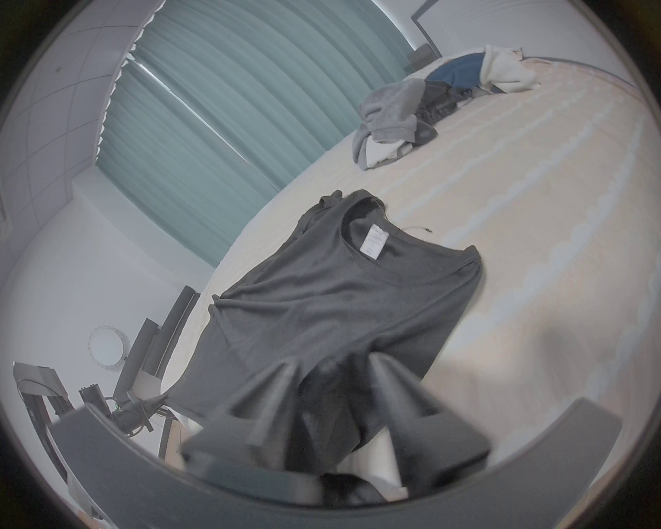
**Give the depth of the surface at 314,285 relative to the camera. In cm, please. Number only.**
22.9

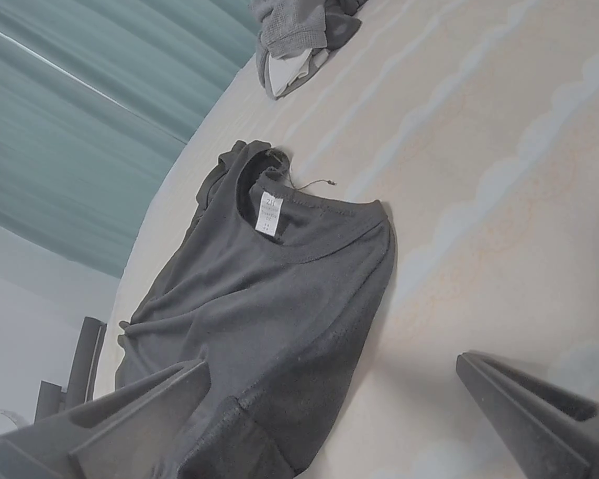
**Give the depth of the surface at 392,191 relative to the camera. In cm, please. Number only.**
14.7

